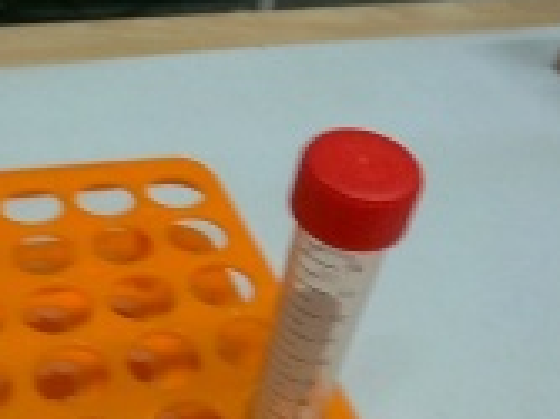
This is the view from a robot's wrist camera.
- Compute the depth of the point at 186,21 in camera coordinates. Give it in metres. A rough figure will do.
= 0.51
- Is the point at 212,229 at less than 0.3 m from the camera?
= Yes
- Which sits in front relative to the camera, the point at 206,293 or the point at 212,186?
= point at 206,293
